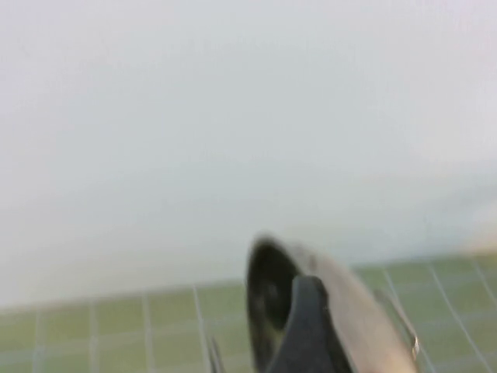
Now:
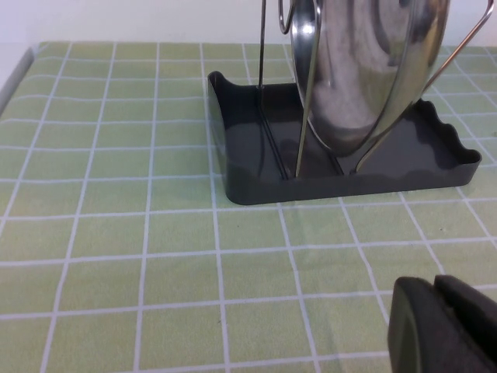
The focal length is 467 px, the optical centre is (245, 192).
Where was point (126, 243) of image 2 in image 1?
out of view
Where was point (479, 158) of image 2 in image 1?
out of view
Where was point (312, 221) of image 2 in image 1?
out of view
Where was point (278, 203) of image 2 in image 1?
out of view
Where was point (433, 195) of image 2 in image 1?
out of view
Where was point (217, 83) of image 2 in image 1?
out of view
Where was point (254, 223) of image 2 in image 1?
out of view
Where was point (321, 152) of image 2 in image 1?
out of view
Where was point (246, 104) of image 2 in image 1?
out of view
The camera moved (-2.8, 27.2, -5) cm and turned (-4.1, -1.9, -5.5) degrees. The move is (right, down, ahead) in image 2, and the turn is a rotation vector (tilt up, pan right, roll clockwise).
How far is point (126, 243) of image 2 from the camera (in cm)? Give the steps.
Same point in image 1: out of view, so can't triangulate
Depth ≈ 32.7 cm
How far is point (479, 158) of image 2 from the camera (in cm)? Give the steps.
Same point in image 1: out of view, so can't triangulate
Depth ≈ 38.7 cm
